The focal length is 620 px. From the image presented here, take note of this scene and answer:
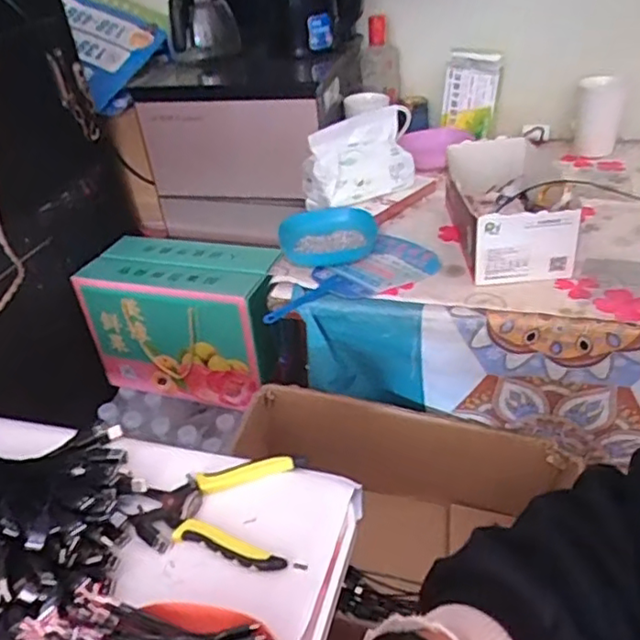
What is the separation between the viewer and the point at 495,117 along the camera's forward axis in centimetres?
108.5

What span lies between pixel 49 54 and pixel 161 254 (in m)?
0.343

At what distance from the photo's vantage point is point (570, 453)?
791mm

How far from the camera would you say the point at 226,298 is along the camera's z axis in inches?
36.88

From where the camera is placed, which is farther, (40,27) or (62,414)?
(62,414)

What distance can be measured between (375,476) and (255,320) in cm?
29.4

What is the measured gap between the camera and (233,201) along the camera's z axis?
1068mm

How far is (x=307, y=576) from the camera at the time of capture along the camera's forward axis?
0.493 metres

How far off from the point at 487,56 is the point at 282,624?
3.068ft

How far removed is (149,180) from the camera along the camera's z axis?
3.568 feet

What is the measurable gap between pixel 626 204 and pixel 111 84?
34.22 inches

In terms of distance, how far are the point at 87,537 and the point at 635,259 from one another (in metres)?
0.697

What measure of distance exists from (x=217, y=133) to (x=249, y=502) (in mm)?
646

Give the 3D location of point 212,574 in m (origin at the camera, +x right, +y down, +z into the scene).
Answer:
(-0.087, 0.205, 0.500)

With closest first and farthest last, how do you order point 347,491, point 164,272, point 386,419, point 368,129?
point 347,491
point 386,419
point 368,129
point 164,272

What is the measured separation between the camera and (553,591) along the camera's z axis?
0.276 metres

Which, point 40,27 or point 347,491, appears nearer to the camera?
point 347,491

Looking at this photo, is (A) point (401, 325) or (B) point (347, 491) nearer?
(B) point (347, 491)

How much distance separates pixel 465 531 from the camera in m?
0.878

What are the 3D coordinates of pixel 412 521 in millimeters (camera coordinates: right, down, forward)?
(129, 282, 869)

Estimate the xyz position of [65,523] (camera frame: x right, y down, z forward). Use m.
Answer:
(-0.206, 0.165, 0.503)

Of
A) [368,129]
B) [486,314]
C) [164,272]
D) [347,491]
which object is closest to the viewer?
[347,491]

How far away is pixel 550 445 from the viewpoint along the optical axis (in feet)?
2.581
